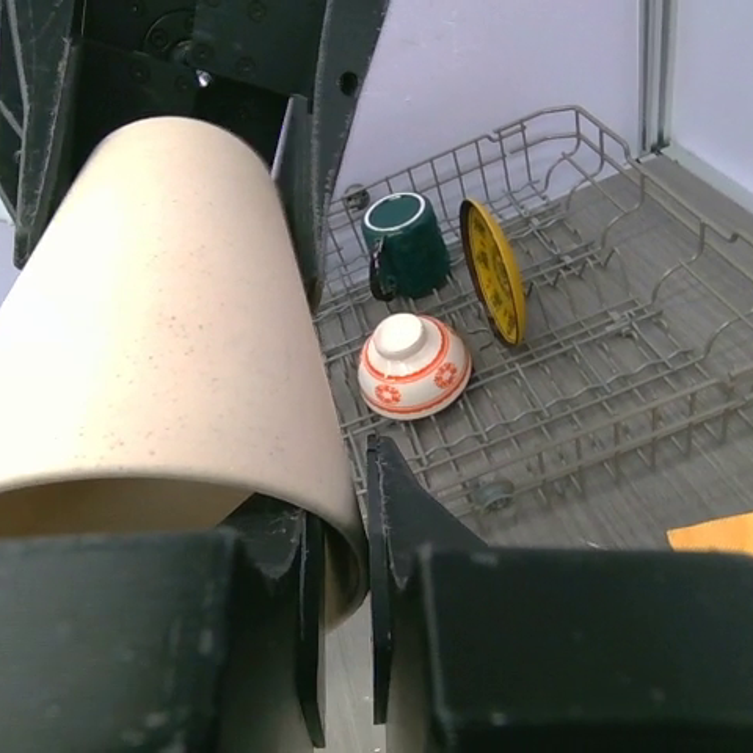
the dark green mug grip opening	8.5 cm
3D distance between the dark green mug near (407, 236) and the beige cup near (141, 345)	58.7 cm
point-to-point distance the white-and-red bowl near (413, 364)–the dish rack near (676, 314)	26.0 cm
